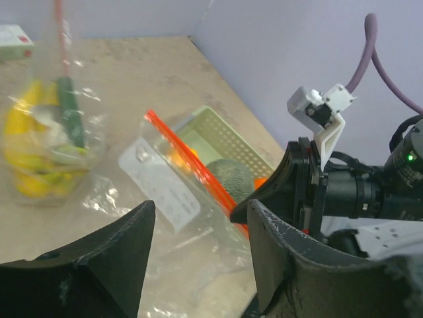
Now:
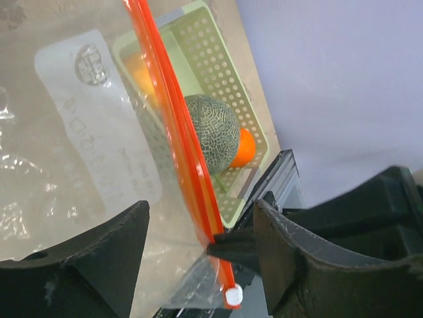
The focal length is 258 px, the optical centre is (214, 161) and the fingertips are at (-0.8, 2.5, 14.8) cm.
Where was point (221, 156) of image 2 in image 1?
[239, 194]
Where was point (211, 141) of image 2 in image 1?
[228, 184]
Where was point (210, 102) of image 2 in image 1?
[222, 161]
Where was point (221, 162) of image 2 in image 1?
[241, 199]
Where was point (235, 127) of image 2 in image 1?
[245, 172]
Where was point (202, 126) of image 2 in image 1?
[219, 176]
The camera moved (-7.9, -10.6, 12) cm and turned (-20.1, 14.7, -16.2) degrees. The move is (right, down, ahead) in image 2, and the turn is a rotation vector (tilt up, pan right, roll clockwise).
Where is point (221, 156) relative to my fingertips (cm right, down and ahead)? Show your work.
Same point in image 1: (239, 194)
Lens distortion: small
Corrected for the turn = (239, 194) rotated by (20.1, -14.7, 16.2) degrees = (175, 99)
Shift in y = 99 - 156 = -57 px
Pixels from centre = 99 - 161 = -62 px
Depth = (focal length * move down - pixels from centre * move ahead) / shift = (258 * (-10.6) - (-62) * 12) / (-57) = (-2734.8 - (-744)) / (-57) = -1990.8 / (-57) = 34.9 cm
Right of the camera = (x - centre x) * depth / focal length = (221 - 214) * 34.9 / 258 = 0.9 cm
Down from the camera = (y - centre y) * depth / focal length = (156 - 161) * 34.9 / 258 = -0.7 cm
From the fingertips = (right, down, depth) - fingertips = (0.9, -0.7, 34.9) - (-0.8, 2.5, 14.8) = (1.7, -3.2, 20.1) cm
Between the fingers? no
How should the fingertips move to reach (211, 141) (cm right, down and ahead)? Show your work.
Same point in image 1: (228, 184)
Lens distortion: small
Corrected for the turn = (228, 184) rotated by (20.1, -14.7, 16.2) degrees = (167, 85)
Shift in y = 85 - 141 = -56 px
Pixels from centre = 85 - 161 = -76 px
Depth = (focal length * move down - pixels from centre * move ahead) / shift = (258 * (-10.6) - (-76) * 12) / (-56) = (-2734.8 - (-912)) / (-56) = -1822.8 / (-56) = 32.5 cm
Right of the camera = (x - centre x) * depth / focal length = (211 - 214) * 32.5 / 258 = -0.4 cm
Down from the camera = (y - centre y) * depth / focal length = (141 - 161) * 32.5 / 258 = -2.5 cm
From the fingertips = (right, down, depth) - fingertips = (-0.4, -2.5, 32.5) - (-0.8, 2.5, 14.8) = (0.4, -5.0, 17.7) cm
Between the fingers? no
